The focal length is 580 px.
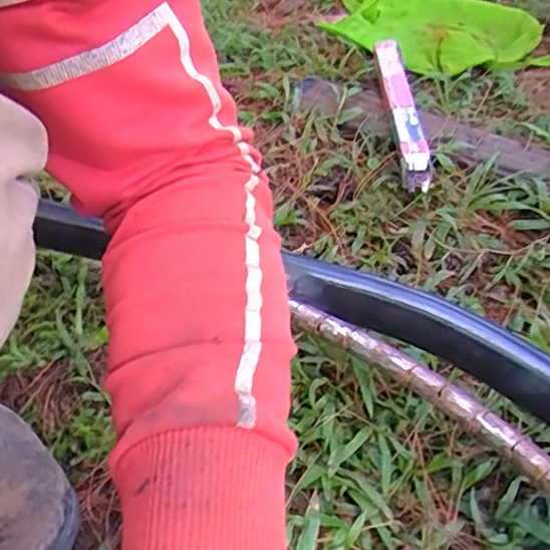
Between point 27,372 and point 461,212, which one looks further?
point 461,212

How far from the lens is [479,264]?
0.631 meters

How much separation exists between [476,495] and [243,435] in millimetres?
329

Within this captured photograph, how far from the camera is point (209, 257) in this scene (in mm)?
240

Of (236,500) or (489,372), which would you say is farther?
(489,372)

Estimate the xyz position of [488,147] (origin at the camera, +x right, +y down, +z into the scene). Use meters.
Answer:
(0.260, -0.156, 0.712)

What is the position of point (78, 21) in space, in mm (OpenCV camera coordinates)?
(-69, -89, 206)

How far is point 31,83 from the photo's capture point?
0.717 ft

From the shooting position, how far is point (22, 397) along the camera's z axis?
0.518 meters

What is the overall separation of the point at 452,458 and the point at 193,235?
33.3 centimetres

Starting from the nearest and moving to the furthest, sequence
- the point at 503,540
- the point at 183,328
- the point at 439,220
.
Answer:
the point at 183,328 → the point at 503,540 → the point at 439,220

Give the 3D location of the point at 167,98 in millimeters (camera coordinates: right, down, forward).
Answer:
(-45, -73, 242)

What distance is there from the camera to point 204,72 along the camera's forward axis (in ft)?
0.838

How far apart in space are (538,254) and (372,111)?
31.4 centimetres

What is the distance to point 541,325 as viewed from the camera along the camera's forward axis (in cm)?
54.7

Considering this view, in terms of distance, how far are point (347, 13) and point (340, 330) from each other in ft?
2.514

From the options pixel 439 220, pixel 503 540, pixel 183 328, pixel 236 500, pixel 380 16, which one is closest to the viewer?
pixel 236 500

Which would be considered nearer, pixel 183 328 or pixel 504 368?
pixel 183 328

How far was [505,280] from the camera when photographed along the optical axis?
2.057 feet

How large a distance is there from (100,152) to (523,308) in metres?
0.466

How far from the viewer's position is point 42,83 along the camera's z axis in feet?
0.720

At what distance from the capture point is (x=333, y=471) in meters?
0.448

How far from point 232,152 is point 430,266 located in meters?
0.412
